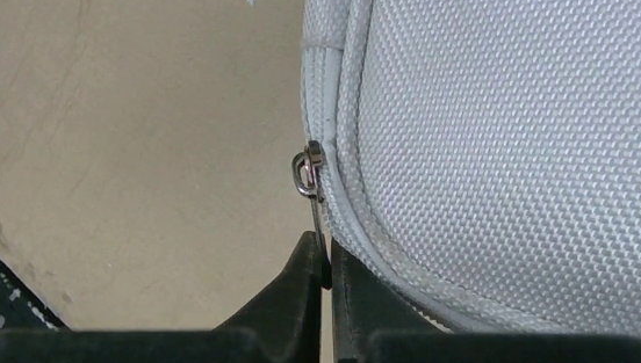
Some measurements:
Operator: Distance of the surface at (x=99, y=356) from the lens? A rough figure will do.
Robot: 33 mm
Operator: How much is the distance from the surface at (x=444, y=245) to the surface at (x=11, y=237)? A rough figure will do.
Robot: 323 mm
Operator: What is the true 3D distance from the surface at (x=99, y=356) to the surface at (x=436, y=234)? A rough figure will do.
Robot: 75 mm
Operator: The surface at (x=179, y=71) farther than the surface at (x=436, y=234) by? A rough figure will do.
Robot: 143 mm
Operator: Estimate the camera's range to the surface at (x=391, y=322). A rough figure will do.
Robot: 82 mm
